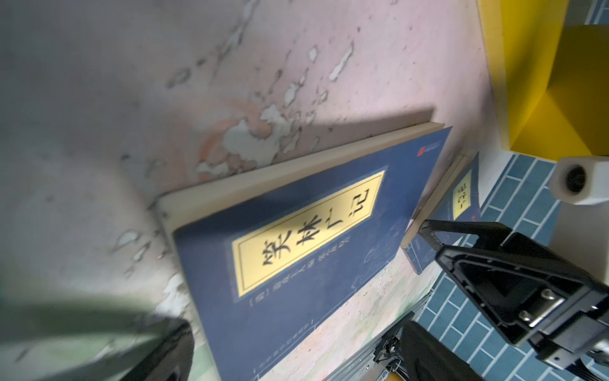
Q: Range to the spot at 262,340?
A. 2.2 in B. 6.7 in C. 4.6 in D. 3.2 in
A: C.
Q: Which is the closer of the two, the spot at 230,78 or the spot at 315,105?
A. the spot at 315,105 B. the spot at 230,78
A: B.
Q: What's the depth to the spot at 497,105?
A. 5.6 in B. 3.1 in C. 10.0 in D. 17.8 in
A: C.
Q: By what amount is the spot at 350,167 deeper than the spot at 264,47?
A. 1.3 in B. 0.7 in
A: A.
